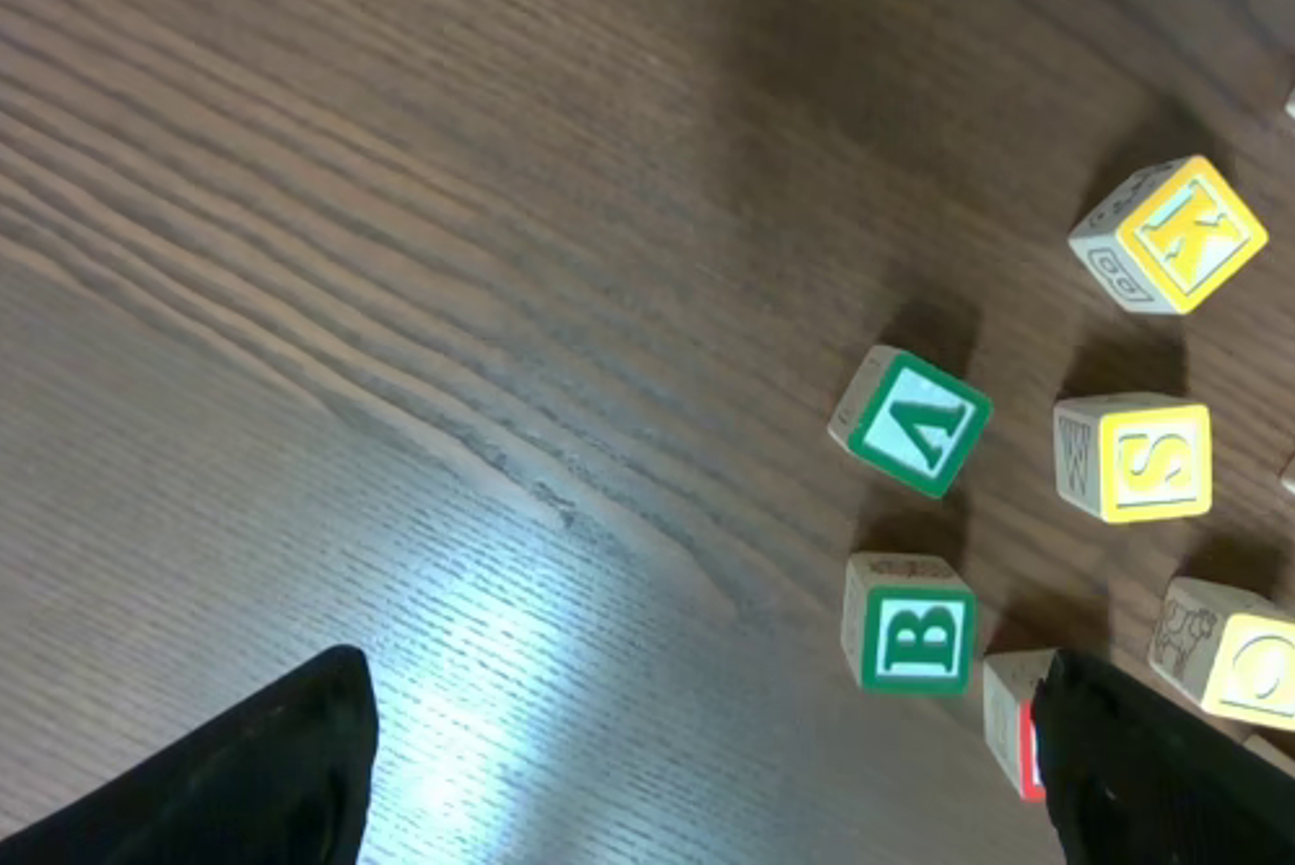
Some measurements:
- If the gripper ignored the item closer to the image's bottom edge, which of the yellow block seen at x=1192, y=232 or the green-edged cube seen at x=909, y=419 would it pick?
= the yellow block
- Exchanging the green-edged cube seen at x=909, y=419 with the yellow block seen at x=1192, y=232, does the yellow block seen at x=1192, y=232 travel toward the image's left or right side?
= left
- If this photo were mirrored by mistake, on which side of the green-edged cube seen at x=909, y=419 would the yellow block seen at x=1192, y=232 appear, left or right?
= left
